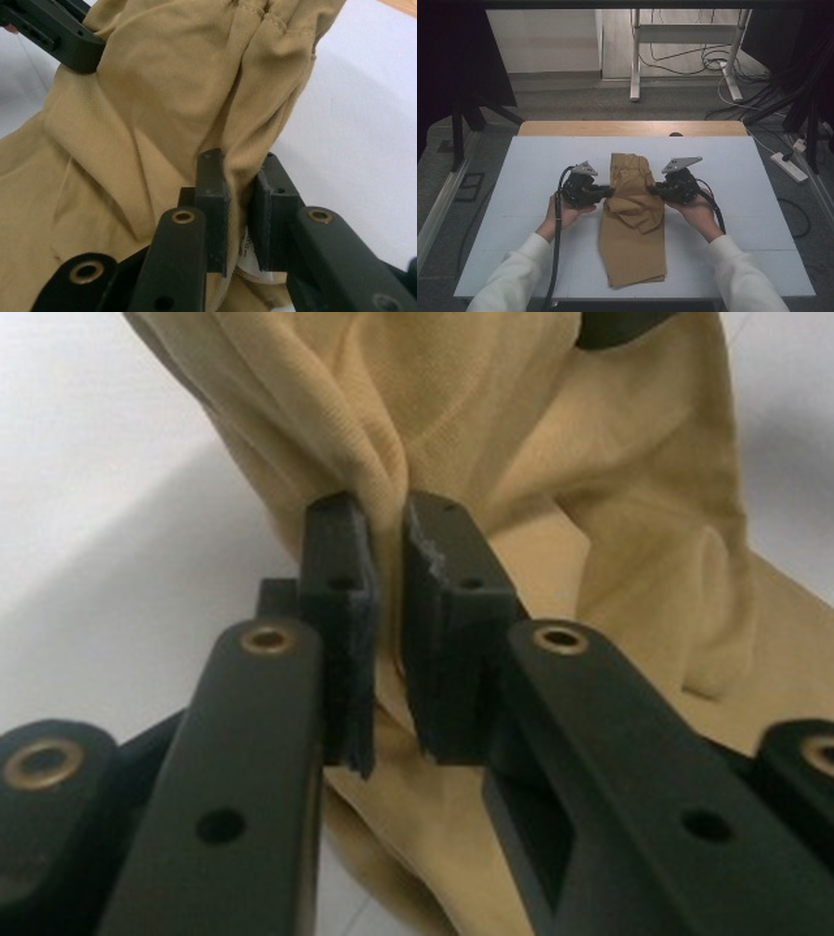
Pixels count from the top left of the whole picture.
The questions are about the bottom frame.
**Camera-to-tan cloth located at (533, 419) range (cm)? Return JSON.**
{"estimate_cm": 14.4}

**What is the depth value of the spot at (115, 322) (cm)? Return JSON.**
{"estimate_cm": 19.9}

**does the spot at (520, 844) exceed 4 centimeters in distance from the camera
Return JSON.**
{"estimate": true}

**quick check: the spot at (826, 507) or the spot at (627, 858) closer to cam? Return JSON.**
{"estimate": "spot at (627, 858)"}

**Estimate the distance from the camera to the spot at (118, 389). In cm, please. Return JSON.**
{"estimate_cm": 18.7}

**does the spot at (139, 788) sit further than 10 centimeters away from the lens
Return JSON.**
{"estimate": false}

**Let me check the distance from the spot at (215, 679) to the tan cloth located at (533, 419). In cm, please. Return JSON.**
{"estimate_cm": 10.3}

